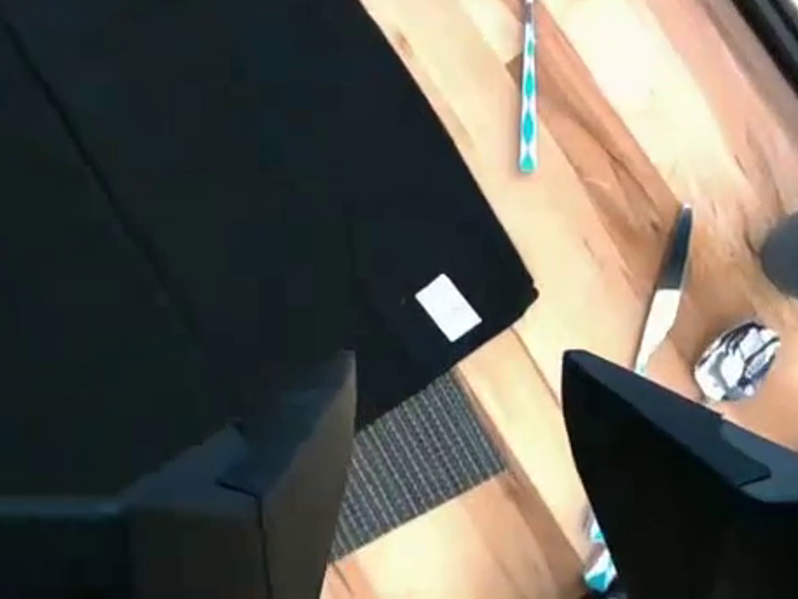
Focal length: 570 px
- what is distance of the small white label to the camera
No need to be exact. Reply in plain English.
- Looking through the camera, the small white label is about 39 cm away.
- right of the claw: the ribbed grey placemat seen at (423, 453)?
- no
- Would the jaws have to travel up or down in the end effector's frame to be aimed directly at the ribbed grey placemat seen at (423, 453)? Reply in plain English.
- In the tool frame, pointing straight at the ribbed grey placemat seen at (423, 453) requires the gripper to move down.
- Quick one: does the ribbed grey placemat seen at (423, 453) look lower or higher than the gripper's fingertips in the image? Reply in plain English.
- In the image, the ribbed grey placemat seen at (423, 453) appears lower than the gripper's fingertips.
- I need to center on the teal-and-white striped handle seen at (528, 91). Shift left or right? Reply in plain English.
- Measured against the claw, the teal-and-white striped handle seen at (528, 91) lies right.
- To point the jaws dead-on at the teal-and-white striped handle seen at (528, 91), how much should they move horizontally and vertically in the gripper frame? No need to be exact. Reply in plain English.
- The alignment correction needed for the teal-and-white striped handle seen at (528, 91) in the gripper's own frame is 6 cm to the right and 4 cm up.
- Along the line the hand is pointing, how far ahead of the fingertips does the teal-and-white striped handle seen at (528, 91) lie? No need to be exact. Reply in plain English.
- The approach-axis offset between the TCP and the teal-and-white striped handle seen at (528, 91) is 31 cm.
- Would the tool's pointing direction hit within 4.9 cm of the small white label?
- no
